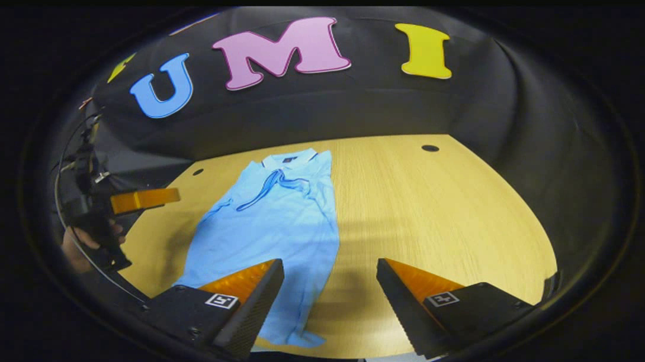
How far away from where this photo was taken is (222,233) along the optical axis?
0.343 m

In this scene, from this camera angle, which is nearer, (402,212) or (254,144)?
(402,212)

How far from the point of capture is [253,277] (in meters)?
0.102

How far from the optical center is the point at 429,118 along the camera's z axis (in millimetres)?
537

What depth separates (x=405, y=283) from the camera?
87 mm

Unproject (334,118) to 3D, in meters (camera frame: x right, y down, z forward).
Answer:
(0.042, -0.254, 0.596)

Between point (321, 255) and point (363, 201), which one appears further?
point (363, 201)

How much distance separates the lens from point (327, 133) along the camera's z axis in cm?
65.4

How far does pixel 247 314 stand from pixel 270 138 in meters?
0.702

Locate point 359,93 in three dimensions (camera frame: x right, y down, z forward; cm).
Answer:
(11.5, -32.7, 50.5)

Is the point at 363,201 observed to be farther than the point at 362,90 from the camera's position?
No

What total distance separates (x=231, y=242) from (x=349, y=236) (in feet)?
0.790

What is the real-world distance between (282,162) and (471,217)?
21.55 inches

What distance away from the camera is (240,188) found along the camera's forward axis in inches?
19.38

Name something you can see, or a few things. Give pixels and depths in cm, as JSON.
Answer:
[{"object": "table", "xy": [451, 219], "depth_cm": 26.0}, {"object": "shirt", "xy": [273, 219], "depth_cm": 35.8}]

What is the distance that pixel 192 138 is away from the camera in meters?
0.571

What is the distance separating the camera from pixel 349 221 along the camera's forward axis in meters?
0.317

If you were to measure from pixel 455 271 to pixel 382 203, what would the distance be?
0.210 m
